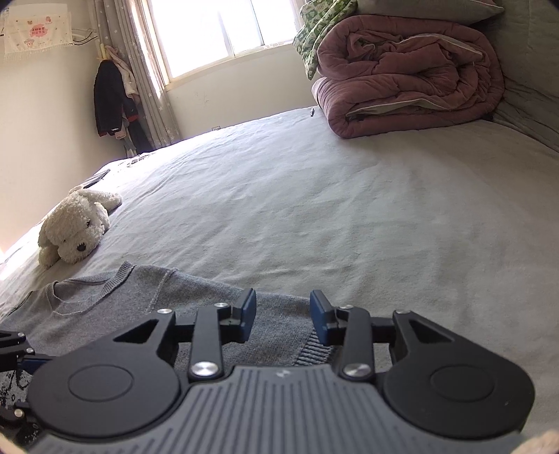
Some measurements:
Question: What's the camera depth reading for point [76, 148]? Report lengths in cm. No need to be exact. Just the number.
Answer: 165

Question: What's the camera depth reading for point [127, 272]? Report lengths in cm. No need to be exact. Just the number.
Answer: 30

Question: What's the camera depth reading for point [206, 337]? Report lengths in cm. No need to be exact. Just the number.
Answer: 7

